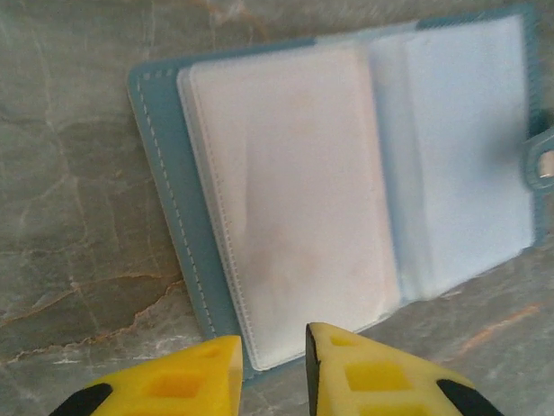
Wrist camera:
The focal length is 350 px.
### I need the actual distance from point (268, 343) to point (435, 195), not the on-screen one. I need it in millimetres. Answer in a sentence.
The estimated distance from point (435, 195) to point (268, 343) is 87 millimeters.

### Is point (293, 288) farther from the camera than point (456, 180), or is it the other way around? Answer in a sentence.
Between point (293, 288) and point (456, 180), the object deeper in the scene is point (456, 180).

### If you measured straight from point (519, 32) to point (508, 345) with a ruler, what would you get? I need it in millimetres. Answer in a sentence.
A string stretched from point (519, 32) to point (508, 345) would measure 144 millimeters.

### Depth of point (519, 32) from the viewer? I need it in millimetres. Answer in a sentence.
The distance from the camera to point (519, 32) comes out to 149 millimeters.

### How far is point (508, 345) from me, looking through this camera? I need it in millimetres. Answer in a sentence.
The distance from the camera to point (508, 345) comes out to 176 millimeters.

### From where this photo was taken, how far away is point (268, 343)? I need it in millimetres. Answer in a sentence.
Along the camera's viewing axis, point (268, 343) is 121 millimeters out.

### Which of point (334, 327) and point (435, 195) is the camera farther from? Answer in a sentence.
Ranking point (334, 327) and point (435, 195) by depth, the farther comes out as point (435, 195).

